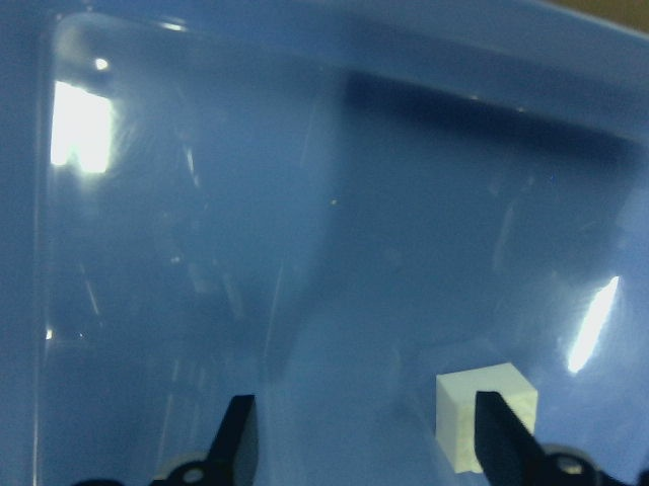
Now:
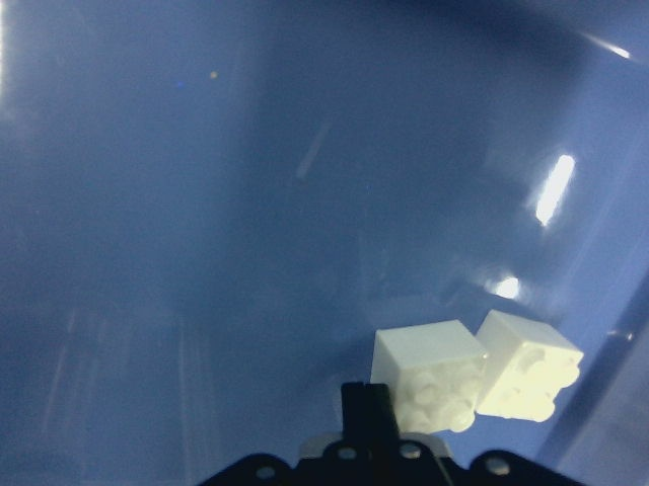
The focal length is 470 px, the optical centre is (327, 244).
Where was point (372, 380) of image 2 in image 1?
[437, 418]
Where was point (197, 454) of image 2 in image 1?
out of view
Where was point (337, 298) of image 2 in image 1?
[403, 351]
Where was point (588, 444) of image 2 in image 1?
out of view
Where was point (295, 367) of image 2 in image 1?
[373, 407]
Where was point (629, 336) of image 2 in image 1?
out of view
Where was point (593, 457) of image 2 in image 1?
out of view
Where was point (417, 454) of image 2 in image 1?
on the gripper
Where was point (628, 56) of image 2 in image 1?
out of view
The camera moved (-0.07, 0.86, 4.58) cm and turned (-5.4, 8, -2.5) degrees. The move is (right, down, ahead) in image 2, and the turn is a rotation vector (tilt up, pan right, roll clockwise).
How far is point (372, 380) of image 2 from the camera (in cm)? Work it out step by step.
Same point in image 1: (437, 418)
Lens distortion: small
Without the rotation = (437, 418) rotated by (5.4, -8, 2.5) degrees = (361, 369)
Parallax in x = 361 - 372 = -11 px
Pixels from centre = 361 - 327 = 34 px
Depth = (focal length · move right - pixels from centre · move ahead) / parallax = (470 · (-0.07) - 34 · 4.58) / (-11) = (-32.9 - 155.72) / (-11) = -188.62 / (-11) = 17.1 cm
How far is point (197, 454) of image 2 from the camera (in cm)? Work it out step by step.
Same point in image 1: out of view, so can't triangulate
Estimated depth ≈ 15.8 cm
